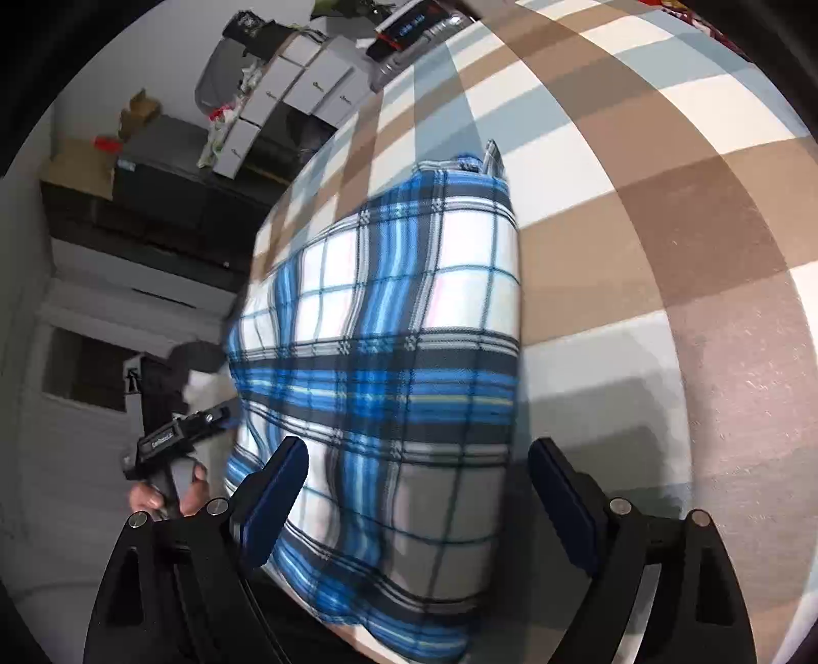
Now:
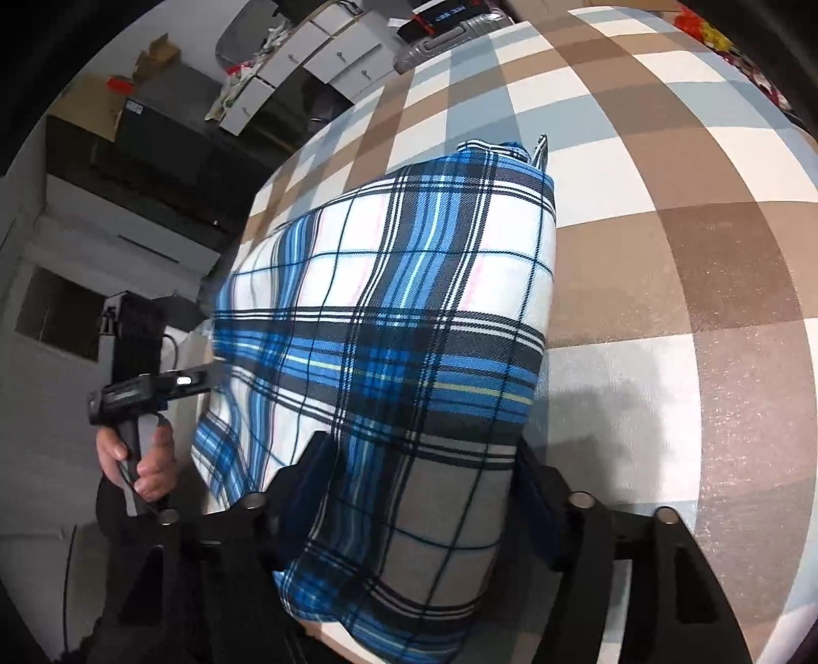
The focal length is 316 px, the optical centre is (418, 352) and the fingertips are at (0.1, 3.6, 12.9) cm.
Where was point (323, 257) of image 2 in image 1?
[309, 295]
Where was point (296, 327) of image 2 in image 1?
[297, 360]
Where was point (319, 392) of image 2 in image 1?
[319, 416]
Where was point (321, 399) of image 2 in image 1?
[321, 423]
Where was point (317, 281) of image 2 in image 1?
[307, 317]
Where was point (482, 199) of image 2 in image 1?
[436, 219]
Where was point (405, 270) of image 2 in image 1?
[377, 298]
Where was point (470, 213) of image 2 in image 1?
[427, 234]
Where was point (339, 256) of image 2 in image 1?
[322, 292]
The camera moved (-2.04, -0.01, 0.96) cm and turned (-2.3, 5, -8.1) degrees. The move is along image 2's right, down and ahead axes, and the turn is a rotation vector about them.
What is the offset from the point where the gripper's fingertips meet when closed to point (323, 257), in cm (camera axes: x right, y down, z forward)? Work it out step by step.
In image 1: (309, 295)
Lens distortion: small
Corrected for the turn = (309, 295) rotated by (2.3, -5, 8.1) degrees = (287, 262)
Disparity in x = 287 - 323 = -36 px
Pixels from centre = 287 - 418 = -131 px
Depth = (focal length * move right - pixels from centre * move ahead) / disparity = (316 * (-2.04) - (-131) * 0.96) / (-36) = (-644.64 - (-125.76)) / (-36) = -518.88 / (-36) = 14.4 cm
Right of the camera ~ -4.6 cm
Down from the camera ~ -4.6 cm
Offset = (right, down, depth) - fingertips = (-4.6, -4.6, 14.4) - (0.1, 3.6, 12.9) = (-4.7, -8.2, 1.5) cm
Would closing now pinch that exact spot? no
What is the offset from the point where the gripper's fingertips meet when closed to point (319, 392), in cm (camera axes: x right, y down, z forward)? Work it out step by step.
In image 1: (319, 416)
Lens distortion: small
Corrected for the turn = (319, 416) rotated by (2.3, -5, 8.1) degrees = (281, 388)
Disparity in x = 281 - 319 = -38 px
Pixels from centre = 281 - 418 = -137 px
Depth = (focal length * move right - pixels from centre * move ahead) / disparity = (316 * (-2.04) - (-137) * 0.96) / (-38) = (-644.64 - (-131.52)) / (-38) = -513.12 / (-38) = 13.5 cm
Right of the camera ~ -4.4 cm
Down from the camera ~ 1.7 cm
Offset = (right, down, depth) - fingertips = (-4.4, 1.7, 13.5) - (0.1, 3.6, 12.9) = (-4.5, -1.9, 0.6) cm
Would closing now pinch that exact spot? maybe
